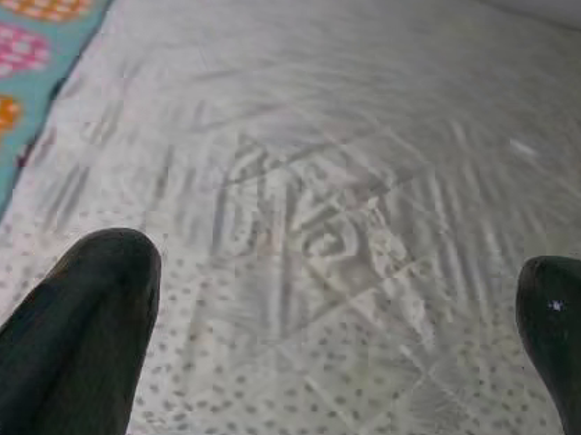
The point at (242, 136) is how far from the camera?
Approximately 0.684 m
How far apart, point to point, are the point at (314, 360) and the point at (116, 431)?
Approximately 0.406 m
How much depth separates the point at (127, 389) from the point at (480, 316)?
Approximately 0.482 m
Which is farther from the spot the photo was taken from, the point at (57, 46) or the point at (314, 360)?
The point at (57, 46)
